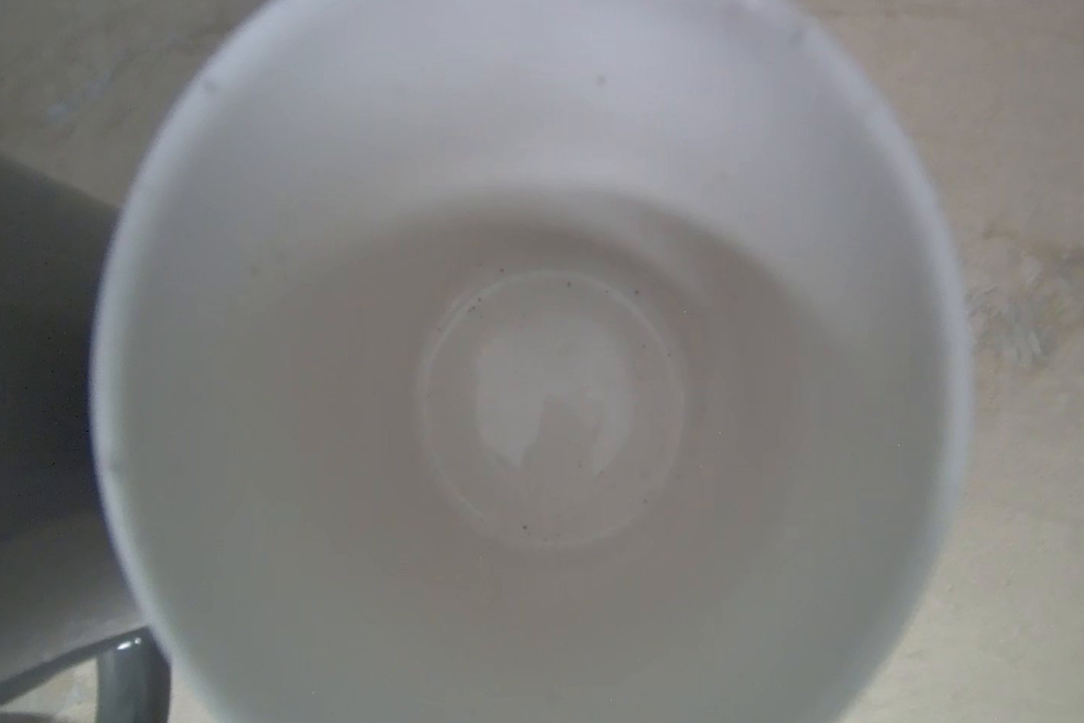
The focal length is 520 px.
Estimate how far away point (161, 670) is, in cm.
10.9
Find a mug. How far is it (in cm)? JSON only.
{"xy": [529, 363], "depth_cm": 12.9}
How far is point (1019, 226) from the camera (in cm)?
13.5
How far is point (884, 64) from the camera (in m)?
0.135
